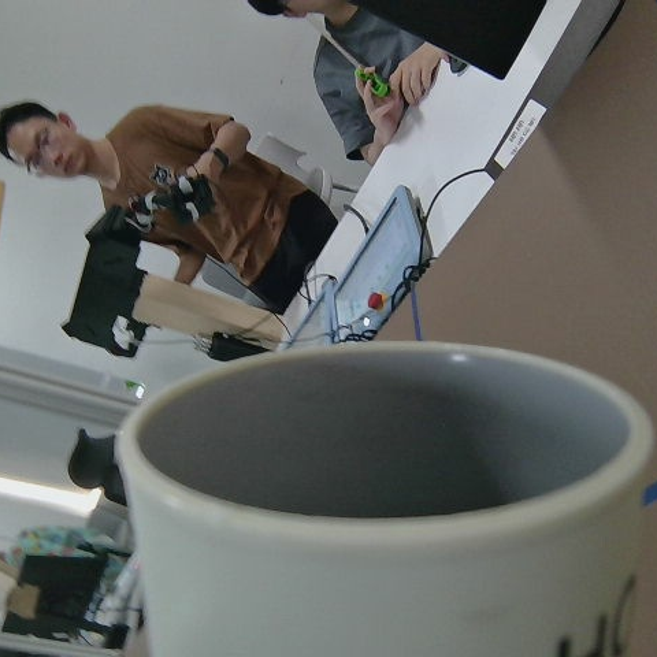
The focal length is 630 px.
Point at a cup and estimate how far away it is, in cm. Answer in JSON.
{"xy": [374, 498], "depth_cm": 14.8}
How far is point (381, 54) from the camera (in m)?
1.44
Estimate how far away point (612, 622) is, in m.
0.08
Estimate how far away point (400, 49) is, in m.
1.43
